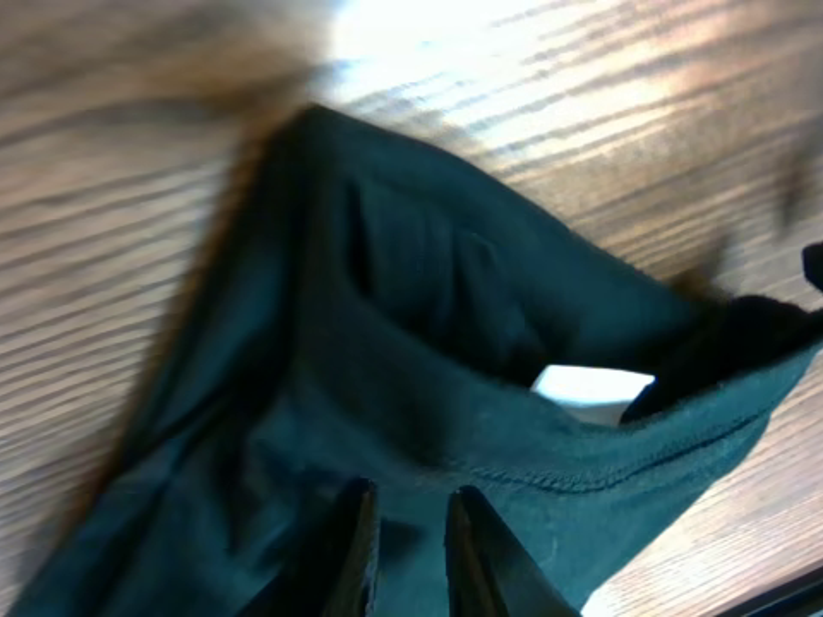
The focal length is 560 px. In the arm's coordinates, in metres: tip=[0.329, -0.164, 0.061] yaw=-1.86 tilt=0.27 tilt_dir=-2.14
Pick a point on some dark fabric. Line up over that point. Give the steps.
Dark fabric: pixel (402, 292)
Where the gripper would land: (357, 333)
Offset right in the image ≈ 0.014 m
Offset up in the image ≈ 0.006 m
Image right, in the arm's axes = (cos(yaw), sin(yaw)) = (cos(-1.86), sin(-1.86)) = (-0.285, -0.958)
Image up, in the arm's axes = (-sin(yaw), cos(yaw)) = (0.958, -0.285)
Move = offset right · image right + offset up · image up = 0.014 · (-0.285, -0.958) + 0.006 · (0.958, -0.285) = (0.002, -0.015) m
New position = tip + move = (0.329, -0.164) + (0.002, -0.015) = (0.331, -0.179) m
Length of the move = √(0.002² + (-0.015)²) = 0.015 m
Lined up before moving (within 0.02 m)? 0.015 < 0.02, so yes
